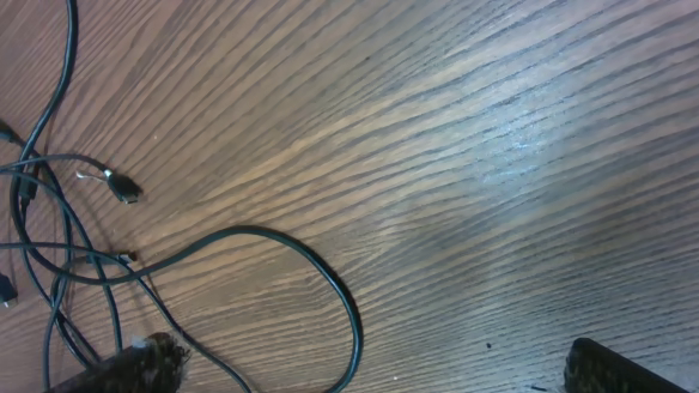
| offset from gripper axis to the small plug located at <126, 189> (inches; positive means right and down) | -7.2, 1.1 |
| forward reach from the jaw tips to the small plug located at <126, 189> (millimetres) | 185 |
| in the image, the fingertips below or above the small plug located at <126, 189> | below |
